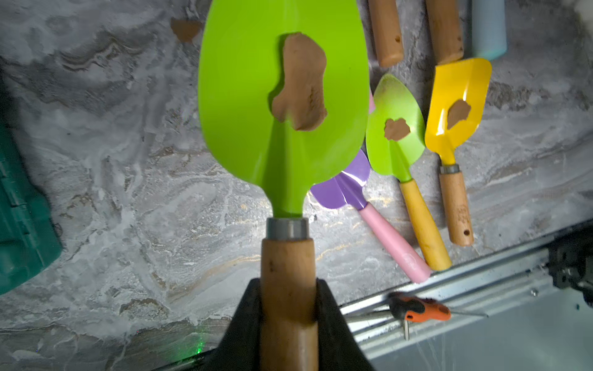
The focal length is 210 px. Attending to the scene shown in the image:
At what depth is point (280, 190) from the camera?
0.088 m

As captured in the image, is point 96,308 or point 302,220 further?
point 96,308

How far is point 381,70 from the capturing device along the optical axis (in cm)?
22.1

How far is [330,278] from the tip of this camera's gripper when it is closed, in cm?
19.0

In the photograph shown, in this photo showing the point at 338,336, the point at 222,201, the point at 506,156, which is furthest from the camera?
the point at 506,156

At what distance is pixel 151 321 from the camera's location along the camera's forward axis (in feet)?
0.815

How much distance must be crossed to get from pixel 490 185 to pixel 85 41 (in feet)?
1.530

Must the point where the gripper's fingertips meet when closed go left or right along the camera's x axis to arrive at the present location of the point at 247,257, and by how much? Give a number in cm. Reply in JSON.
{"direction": "left", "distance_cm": 5.3}

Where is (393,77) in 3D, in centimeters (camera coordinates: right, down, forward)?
(10.1, -9.2, 20.6)

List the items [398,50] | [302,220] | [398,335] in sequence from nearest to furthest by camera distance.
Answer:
[302,220] < [398,50] < [398,335]

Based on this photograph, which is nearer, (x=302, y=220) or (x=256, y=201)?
(x=302, y=220)

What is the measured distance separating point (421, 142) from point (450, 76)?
0.067m

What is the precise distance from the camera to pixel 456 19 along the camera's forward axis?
19.4 centimetres

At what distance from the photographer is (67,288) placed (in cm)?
22.9

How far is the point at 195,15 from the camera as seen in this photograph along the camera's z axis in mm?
194

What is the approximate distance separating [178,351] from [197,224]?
0.163 metres

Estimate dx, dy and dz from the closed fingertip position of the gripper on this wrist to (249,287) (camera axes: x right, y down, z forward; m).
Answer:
(-0.017, -0.009, -0.014)

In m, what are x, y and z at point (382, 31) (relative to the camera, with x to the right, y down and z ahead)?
(0.081, -0.122, 0.187)

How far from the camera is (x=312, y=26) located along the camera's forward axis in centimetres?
8.5

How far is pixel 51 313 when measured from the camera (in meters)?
0.233

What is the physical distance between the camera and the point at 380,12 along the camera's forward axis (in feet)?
0.615

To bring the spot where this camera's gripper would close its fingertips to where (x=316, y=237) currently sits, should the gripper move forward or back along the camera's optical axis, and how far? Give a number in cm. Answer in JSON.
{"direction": "forward", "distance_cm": 15.6}

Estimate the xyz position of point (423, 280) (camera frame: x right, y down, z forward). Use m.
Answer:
(0.149, 0.111, 0.234)

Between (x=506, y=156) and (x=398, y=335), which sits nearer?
(x=506, y=156)

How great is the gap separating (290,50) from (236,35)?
2.2 centimetres

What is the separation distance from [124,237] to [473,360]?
0.506 metres

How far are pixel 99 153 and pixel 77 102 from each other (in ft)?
0.155
